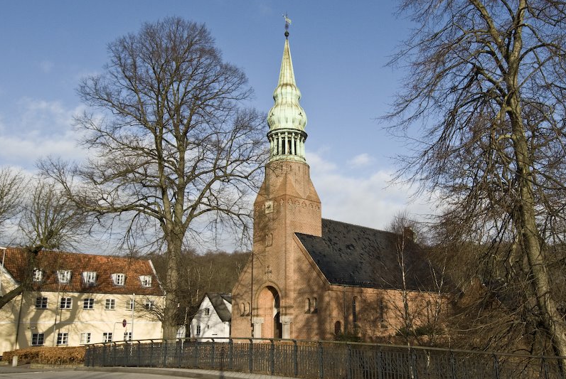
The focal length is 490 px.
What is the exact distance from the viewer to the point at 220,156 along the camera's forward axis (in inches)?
830

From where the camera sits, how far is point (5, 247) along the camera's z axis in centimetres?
3667

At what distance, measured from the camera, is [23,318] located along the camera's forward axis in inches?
1530

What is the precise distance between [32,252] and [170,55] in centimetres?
1626

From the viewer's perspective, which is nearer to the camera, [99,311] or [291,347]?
[291,347]

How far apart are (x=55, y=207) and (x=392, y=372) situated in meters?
21.1

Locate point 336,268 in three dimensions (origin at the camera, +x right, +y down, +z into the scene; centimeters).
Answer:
(351, 514, 3175)

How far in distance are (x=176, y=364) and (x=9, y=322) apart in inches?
1046

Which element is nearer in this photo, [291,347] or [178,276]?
[291,347]

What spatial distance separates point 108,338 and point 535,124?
40.8 m

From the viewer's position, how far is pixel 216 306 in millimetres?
48639

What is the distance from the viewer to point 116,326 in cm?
4326

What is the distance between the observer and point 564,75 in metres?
10.2

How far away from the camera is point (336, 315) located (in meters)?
28.9

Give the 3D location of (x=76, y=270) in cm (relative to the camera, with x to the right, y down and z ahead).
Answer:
(-1780, 702, 4333)

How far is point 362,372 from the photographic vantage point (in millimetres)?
11551

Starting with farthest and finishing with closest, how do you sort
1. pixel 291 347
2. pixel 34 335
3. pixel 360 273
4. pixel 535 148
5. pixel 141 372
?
pixel 34 335 > pixel 360 273 > pixel 141 372 > pixel 291 347 > pixel 535 148

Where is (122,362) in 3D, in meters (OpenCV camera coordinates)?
(-6.74, 7.29, 20.96)

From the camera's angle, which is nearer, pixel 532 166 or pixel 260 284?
pixel 532 166

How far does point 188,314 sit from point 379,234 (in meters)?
22.0

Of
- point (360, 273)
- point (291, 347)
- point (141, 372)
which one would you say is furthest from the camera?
point (360, 273)

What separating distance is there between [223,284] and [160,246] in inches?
1982

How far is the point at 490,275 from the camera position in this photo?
11.1 meters
